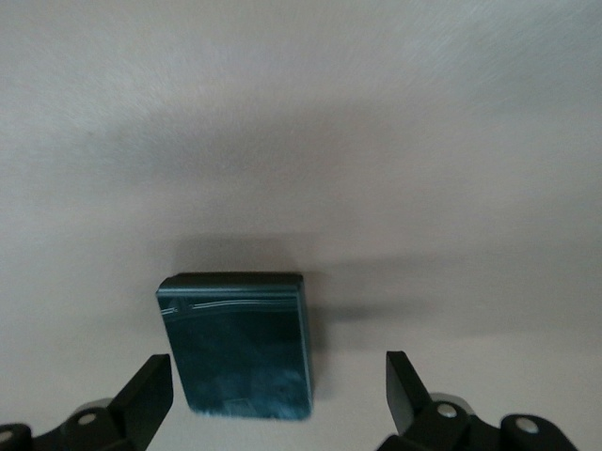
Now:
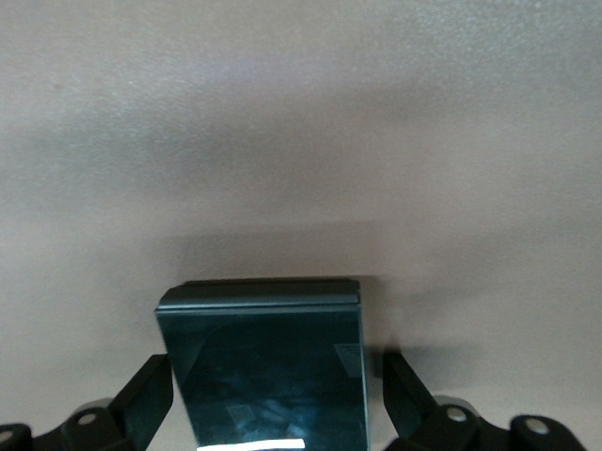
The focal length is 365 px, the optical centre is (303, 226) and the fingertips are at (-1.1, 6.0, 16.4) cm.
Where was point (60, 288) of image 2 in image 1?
[84, 276]
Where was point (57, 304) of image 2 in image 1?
[81, 288]
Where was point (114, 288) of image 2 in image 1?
[124, 277]
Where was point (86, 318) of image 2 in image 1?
[102, 299]
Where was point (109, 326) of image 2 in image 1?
[120, 305]
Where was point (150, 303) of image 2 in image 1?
[151, 288]
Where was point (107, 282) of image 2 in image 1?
[119, 272]
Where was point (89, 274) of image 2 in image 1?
[106, 266]
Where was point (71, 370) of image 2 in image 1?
[88, 339]
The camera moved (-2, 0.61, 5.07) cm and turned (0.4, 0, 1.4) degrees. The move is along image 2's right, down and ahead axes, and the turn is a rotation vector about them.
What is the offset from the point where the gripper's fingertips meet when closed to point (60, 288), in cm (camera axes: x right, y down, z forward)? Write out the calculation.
Same point in image 1: (84, 276)
Lens distortion: small
Without the rotation = (84, 276) rotated by (-0.4, 0, -1.4) degrees = (85, 284)
Shift in x = 85 - 60 = 25 px
Pixels from centre = 85 - 303 = -218 px
Depth = (focal length * move right - pixels from centre * move ahead) / shift = (365 * (-2) - (-218) * 5.07) / 25 = (-730 - (-1105.26)) / 25 = 375.26 / 25 = 15.0 cm
Right of the camera = (x - centre x) * depth / focal length = (60 - 303) * 15.0 / 365 = -10.0 cm
Down from the camera = (y - centre y) * depth / focal length = (288 - 226) * 15.0 / 365 = 2.5 cm
Offset = (right, down, depth) - fingertips = (-10.0, 2.5, 15.0) - (-1.1, 6.0, 16.4) = (-8.9, -3.5, -1.4) cm
Between the fingers? no
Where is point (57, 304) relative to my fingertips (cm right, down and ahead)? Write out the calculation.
Same point in image 1: (81, 288)
Lens distortion: small
Without the rotation = (81, 288) rotated by (-0.4, 0, -1.4) degrees = (82, 296)
Shift in x = 82 - 57 = 25 px
Pixels from centre = 82 - 303 = -221 px
Depth = (focal length * move right - pixels from centre * move ahead) / shift = (365 * (-2) - (-221) * 5.07) / 25 = (-730 - (-1120.47)) / 25 = 390.47 / 25 = 15.6 cm
Right of the camera = (x - centre x) * depth / focal length = (57 - 303) * 15.6 / 365 = -10.5 cm
Down from the camera = (y - centre y) * depth / focal length = (304 - 226) * 15.6 / 365 = 3.3 cm
Offset = (right, down, depth) - fingertips = (-10.5, 3.3, 15.6) - (-1.1, 6.0, 16.4) = (-9.4, -2.7, -0.8) cm
Between the fingers? no
